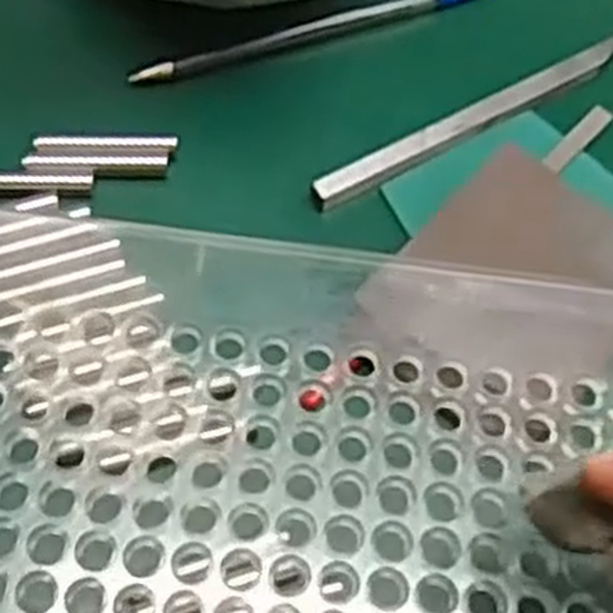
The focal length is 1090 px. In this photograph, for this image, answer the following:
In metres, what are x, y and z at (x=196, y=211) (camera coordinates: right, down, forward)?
(-0.037, -0.031, 0.366)

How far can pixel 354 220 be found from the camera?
370 mm

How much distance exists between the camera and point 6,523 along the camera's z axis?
0.269 metres

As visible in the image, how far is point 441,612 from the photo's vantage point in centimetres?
32.4

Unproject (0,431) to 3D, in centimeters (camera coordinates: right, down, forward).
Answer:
(-7.9, 3.2, 28.0)

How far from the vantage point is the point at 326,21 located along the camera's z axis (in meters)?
0.414

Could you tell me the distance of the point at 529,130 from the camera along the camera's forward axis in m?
0.390

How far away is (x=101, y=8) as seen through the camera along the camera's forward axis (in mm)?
414

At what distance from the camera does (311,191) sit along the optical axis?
37.1cm

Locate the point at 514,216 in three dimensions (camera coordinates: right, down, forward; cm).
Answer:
(6.5, -2.8, 34.2)

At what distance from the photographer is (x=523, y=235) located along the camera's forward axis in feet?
1.109

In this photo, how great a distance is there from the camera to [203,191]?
37.0cm
